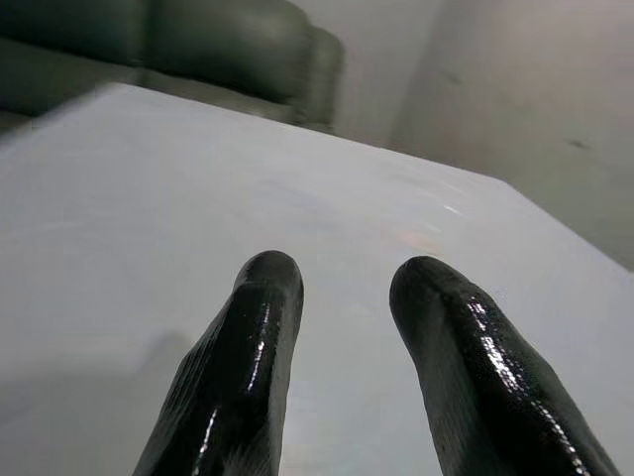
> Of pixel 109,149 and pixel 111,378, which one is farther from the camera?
Pixel 109,149, I'd say.
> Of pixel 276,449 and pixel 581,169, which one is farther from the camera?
Pixel 581,169, I'd say.
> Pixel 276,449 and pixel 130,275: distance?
Around 8.5 inches.
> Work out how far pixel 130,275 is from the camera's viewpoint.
9.8 inches.
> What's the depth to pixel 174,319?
Estimated at 8.9 inches.
